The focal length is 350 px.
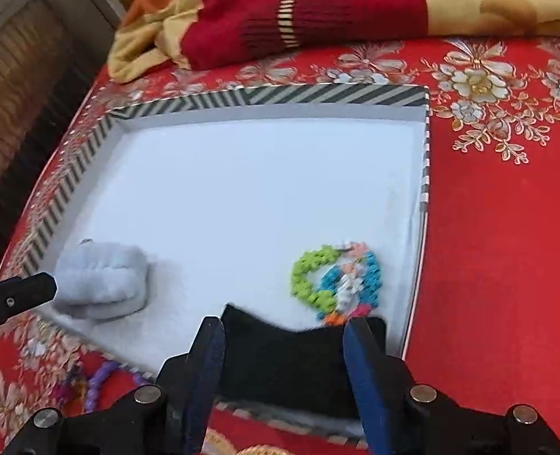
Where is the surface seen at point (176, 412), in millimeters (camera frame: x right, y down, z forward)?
(-25, 44, 73)

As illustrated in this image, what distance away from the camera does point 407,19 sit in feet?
0.906

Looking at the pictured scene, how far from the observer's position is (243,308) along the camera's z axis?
219 mm

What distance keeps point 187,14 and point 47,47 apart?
0.349 metres

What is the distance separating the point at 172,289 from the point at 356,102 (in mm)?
197

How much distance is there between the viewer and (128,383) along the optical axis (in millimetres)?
218

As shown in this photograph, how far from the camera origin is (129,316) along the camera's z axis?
246 mm

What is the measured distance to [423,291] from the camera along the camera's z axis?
191 mm

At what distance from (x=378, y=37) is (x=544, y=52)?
0.178 m

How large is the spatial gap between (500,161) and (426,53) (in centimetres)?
14.2

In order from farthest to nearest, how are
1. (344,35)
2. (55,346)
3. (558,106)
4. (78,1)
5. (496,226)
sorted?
(78,1), (344,35), (55,346), (558,106), (496,226)

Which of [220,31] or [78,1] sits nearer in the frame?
[220,31]

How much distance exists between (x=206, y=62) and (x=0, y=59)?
0.402m

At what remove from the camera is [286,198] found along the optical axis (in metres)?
0.251

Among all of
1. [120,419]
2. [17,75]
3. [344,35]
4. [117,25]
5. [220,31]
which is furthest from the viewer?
[117,25]

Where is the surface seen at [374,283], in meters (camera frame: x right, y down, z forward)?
(0.054, 0.032, 0.193)

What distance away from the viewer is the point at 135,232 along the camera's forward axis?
11.22 inches

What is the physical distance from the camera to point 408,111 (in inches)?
9.51

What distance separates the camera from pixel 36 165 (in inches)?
20.04

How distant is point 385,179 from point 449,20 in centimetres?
19.1

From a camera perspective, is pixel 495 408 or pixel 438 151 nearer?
pixel 495 408

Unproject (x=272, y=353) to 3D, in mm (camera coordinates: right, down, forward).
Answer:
(-4, 63, 169)

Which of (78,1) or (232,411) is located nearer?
(232,411)
